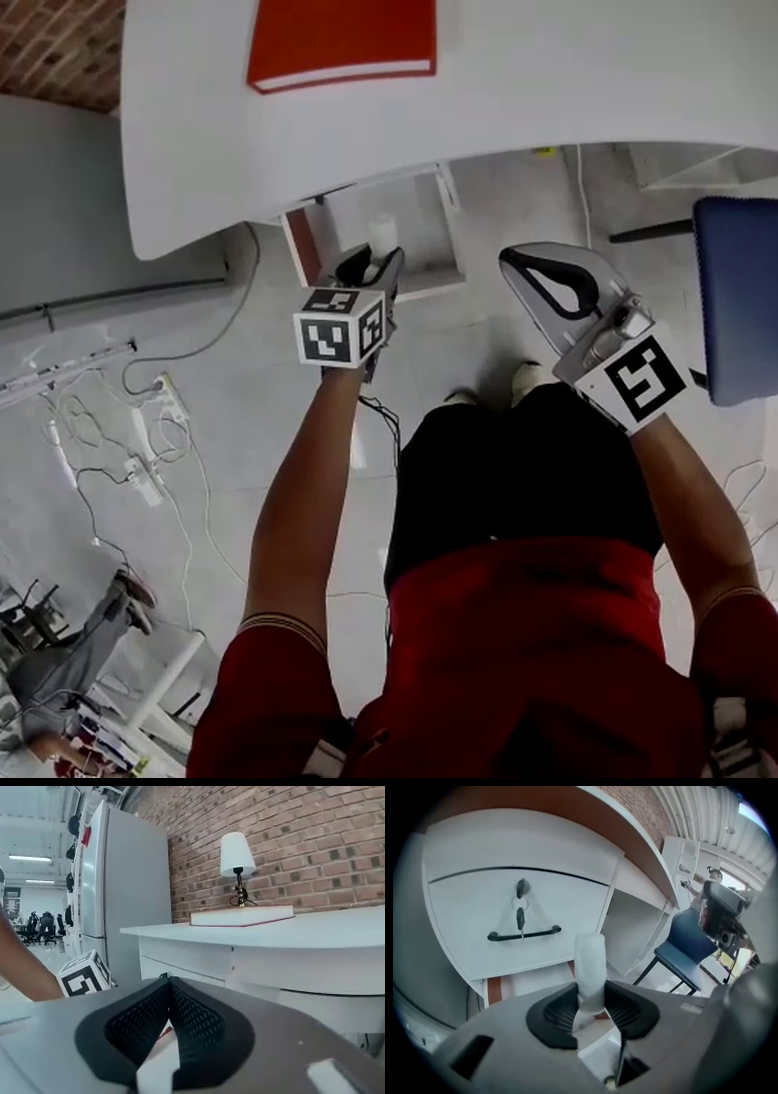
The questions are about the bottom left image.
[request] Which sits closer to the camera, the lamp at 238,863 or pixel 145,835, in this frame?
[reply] lamp at 238,863
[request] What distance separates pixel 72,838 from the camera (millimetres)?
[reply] 2394
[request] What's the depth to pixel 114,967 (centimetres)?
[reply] 77.2
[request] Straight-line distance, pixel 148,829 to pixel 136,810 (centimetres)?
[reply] 108.8
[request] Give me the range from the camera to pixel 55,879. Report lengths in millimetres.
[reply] 4157
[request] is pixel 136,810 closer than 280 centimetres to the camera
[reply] Yes.
